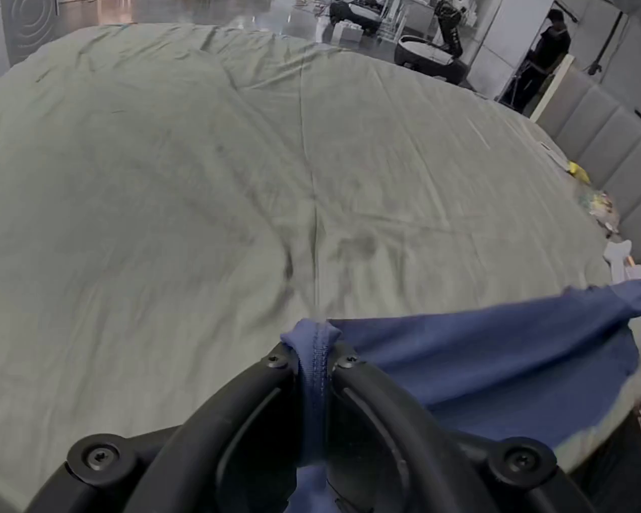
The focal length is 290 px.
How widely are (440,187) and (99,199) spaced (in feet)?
1.575

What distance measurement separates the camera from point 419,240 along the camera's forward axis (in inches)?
13.71

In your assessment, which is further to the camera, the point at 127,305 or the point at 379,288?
the point at 379,288

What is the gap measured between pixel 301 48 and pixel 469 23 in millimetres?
3338

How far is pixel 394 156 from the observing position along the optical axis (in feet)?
1.449

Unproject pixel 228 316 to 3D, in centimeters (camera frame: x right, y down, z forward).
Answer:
(-7.9, 5.3, 23.8)

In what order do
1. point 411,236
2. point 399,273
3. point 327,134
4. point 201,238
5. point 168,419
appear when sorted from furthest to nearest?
point 327,134
point 411,236
point 399,273
point 201,238
point 168,419

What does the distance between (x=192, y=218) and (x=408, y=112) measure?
0.527 m

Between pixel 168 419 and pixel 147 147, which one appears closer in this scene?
pixel 168 419

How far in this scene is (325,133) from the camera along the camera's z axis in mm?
426

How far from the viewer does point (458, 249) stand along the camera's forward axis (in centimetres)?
36.0

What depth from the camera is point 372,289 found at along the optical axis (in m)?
0.290

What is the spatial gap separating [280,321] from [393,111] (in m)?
0.513

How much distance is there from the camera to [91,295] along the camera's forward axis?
207 mm

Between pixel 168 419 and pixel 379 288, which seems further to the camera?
pixel 379 288

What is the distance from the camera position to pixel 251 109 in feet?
1.366

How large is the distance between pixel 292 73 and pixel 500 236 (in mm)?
534

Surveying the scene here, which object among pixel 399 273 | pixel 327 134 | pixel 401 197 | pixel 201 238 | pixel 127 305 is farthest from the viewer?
pixel 327 134

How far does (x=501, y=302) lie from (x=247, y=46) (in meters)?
0.792

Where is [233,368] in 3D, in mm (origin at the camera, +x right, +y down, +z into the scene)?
(-69, 92, 216)

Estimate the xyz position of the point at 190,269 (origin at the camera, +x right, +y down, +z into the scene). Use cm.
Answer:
(-12.1, 1.4, 25.1)

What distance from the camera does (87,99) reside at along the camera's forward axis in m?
0.340

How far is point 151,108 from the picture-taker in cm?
36.0
